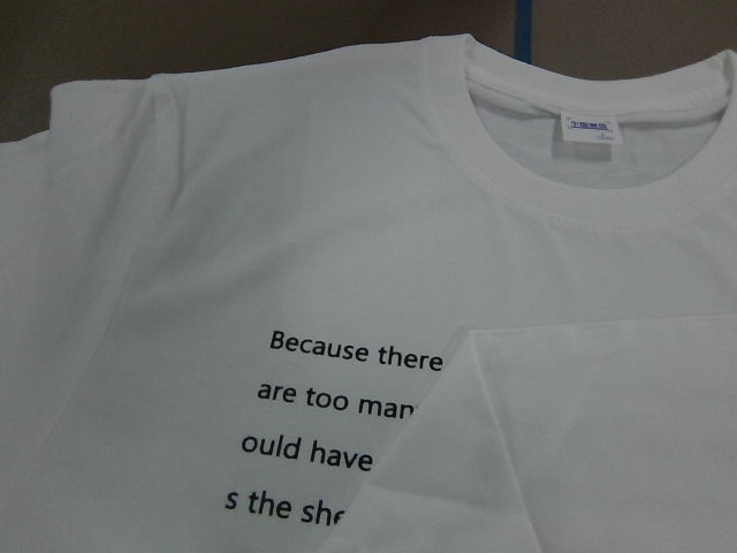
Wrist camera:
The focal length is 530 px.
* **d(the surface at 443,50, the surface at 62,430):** 27.6 centimetres.
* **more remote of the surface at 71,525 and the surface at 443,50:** The surface at 443,50.
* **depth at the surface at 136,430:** 22.8 centimetres.
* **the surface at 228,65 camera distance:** 31.6 centimetres.
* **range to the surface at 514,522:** 20.8 centimetres.
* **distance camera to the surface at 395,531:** 20.7 centimetres.
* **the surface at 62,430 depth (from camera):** 22.9 centimetres.
